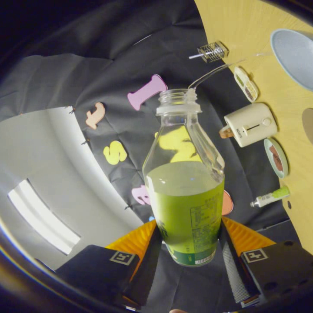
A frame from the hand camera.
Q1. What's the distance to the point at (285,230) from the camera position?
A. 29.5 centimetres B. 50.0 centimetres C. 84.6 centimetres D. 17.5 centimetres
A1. B

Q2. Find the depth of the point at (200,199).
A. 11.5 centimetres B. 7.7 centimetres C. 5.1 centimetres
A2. B

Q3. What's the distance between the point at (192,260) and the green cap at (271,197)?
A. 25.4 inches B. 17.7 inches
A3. A

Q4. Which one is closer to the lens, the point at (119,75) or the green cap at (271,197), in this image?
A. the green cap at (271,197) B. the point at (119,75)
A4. A

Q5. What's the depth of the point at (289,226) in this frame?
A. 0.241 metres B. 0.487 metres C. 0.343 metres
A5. B

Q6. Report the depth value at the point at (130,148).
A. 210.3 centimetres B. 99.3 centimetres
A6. B

